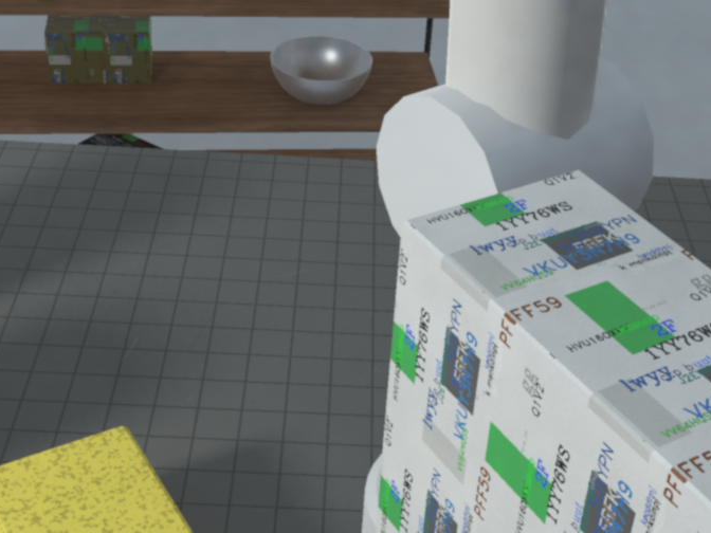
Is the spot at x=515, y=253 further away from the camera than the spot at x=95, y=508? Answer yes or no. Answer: No.
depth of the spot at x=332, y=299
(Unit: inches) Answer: 26 inches.
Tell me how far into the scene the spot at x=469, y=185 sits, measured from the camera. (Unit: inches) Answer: 15 inches.
